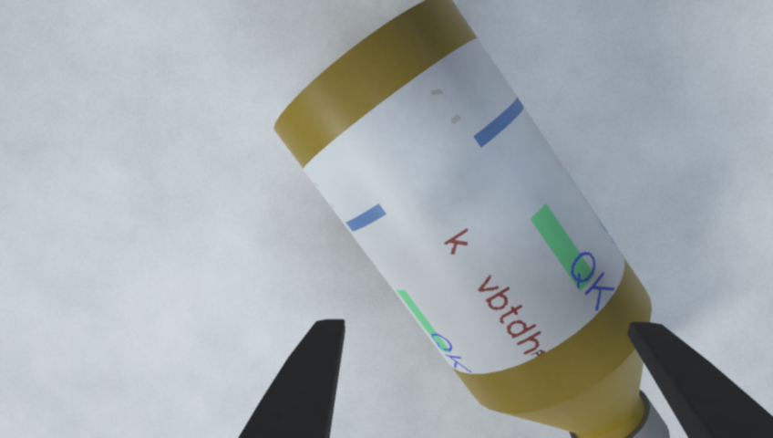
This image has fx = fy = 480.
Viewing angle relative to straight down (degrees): 10
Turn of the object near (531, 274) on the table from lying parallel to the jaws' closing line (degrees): 54
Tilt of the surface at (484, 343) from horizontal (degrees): 29
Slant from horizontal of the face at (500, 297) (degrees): 7
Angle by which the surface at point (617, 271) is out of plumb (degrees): 39
